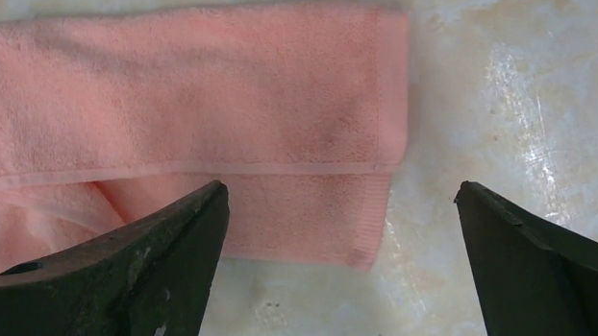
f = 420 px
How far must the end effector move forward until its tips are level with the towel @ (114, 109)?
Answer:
Ignoring sideways offset, the towel @ (114, 109) is ahead of the fingertips along the approach axis by 8.7 cm.
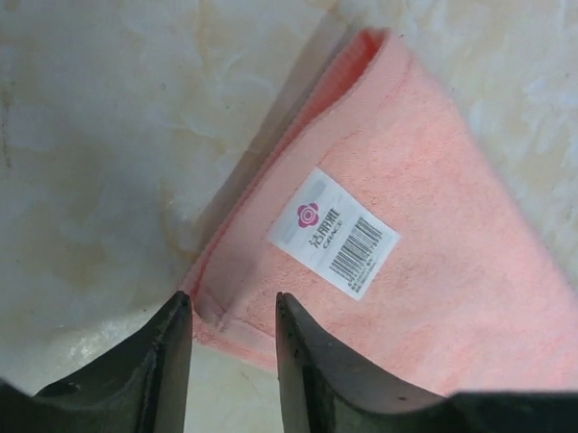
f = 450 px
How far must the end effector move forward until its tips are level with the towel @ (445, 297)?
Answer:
Ignoring sideways offset, the towel @ (445, 297) is ahead of the fingertips along the approach axis by 3.9 cm.
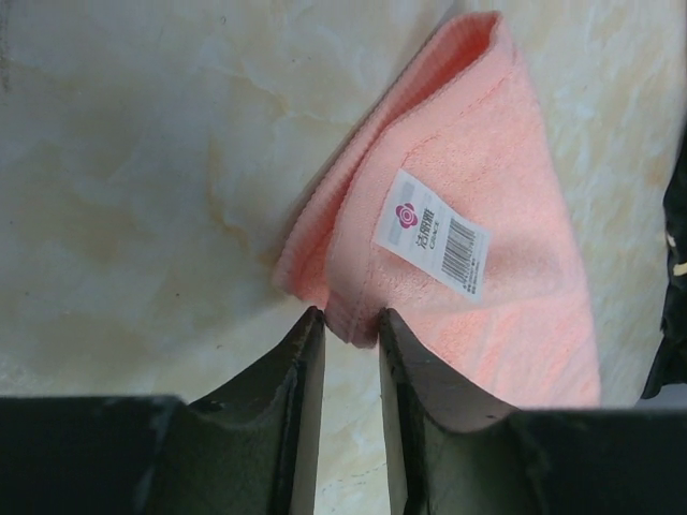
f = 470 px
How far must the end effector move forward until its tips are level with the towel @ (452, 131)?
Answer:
Ignoring sideways offset, the towel @ (452, 131) is ahead of the fingertips along the approach axis by 6.1 cm.
